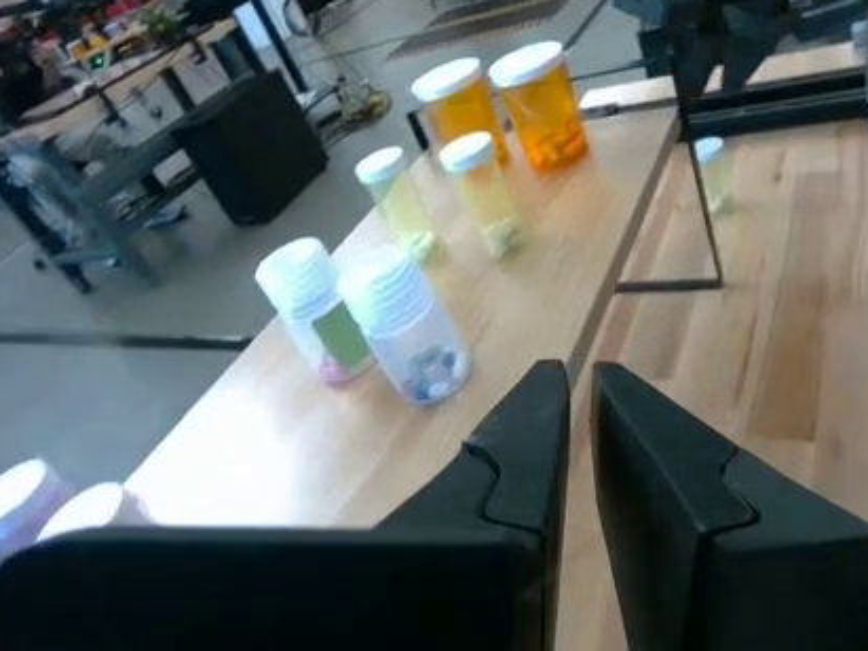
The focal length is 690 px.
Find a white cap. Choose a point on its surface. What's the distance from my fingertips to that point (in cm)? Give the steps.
Where the fingertips would meet: pixel (589, 395), depth ~ 11.0 cm
White cap: pixel (537, 58), depth ~ 38.8 cm
Forward = object depth - fingertip depth = 38.8 - 11.0 = 27.8 cm
Right of the fingertips ~ -0.4 cm
Down from the fingertips ~ -14.2 cm
Total distance = sqrt(forward**2 + right**2 + down**2) = sqrt(27.8**2 + (-0.4)**2 + (-14.2)**2) = 31.2 cm
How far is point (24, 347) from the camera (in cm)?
292.4
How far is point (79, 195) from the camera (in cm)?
280.7
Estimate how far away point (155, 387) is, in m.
2.31
